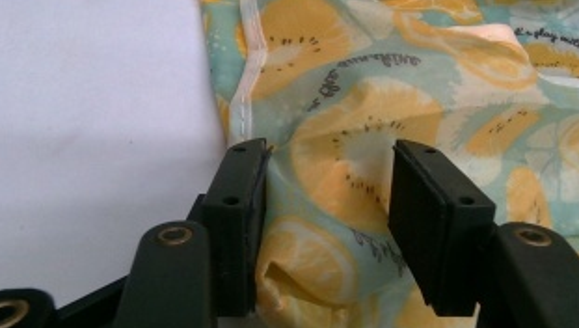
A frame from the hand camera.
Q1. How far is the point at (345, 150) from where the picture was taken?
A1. About 9.9 centimeters from the camera.

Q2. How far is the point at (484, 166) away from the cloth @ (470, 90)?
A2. About 2.6 centimeters, straight-line.

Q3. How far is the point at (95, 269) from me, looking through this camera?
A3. It's about 10.5 centimeters away.

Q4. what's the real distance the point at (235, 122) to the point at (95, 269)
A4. Roughly 5.8 centimeters in a straight line.

